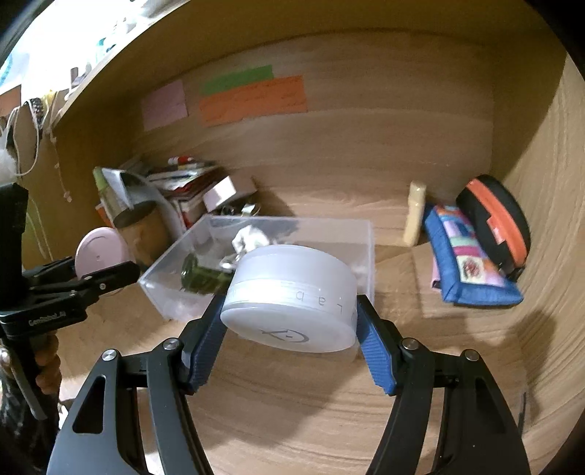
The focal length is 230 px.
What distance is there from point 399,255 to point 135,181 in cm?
47.2

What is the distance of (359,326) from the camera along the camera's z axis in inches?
3.83

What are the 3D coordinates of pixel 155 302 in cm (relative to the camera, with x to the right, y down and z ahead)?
(-17.3, 7.8, 24.9)

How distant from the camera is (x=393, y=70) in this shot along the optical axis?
9.27 inches

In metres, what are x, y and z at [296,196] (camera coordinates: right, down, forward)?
(0.013, -0.085, 0.411)

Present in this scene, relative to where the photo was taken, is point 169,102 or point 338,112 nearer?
point 338,112

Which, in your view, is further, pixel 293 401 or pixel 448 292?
pixel 448 292

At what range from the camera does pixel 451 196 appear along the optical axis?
0.311 meters

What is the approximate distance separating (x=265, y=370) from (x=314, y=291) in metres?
0.170

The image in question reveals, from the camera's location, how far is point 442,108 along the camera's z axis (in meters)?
0.240

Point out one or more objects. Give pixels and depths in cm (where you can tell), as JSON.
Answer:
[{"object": "blue patchwork pouch", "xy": [471, 267], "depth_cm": 19.4}, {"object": "black-orange case", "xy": [498, 223]}, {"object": "cream tube", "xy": [415, 213], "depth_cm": 30.0}, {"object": "green glass jar", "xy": [203, 279]}, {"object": "bin", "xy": [176, 256], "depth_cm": 28.6}, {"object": "pink jar", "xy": [100, 252], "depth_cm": 14.6}]

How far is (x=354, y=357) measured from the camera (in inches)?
7.99

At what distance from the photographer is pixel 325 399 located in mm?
171

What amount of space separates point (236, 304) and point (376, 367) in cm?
6.1

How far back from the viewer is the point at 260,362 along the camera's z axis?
0.214 metres

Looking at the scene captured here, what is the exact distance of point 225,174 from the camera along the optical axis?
1.407 ft

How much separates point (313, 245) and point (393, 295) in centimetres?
13.3

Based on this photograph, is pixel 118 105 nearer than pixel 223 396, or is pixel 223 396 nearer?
pixel 223 396
